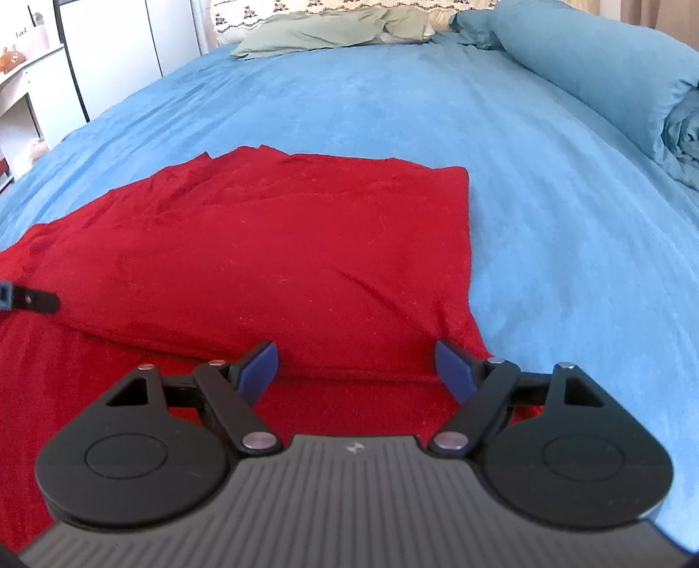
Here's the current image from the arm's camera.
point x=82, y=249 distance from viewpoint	206 millimetres
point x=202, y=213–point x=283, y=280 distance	106 millimetres
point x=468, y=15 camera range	792 millimetres
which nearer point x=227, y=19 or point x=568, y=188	point x=568, y=188
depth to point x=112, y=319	155 millimetres
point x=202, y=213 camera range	216 millimetres
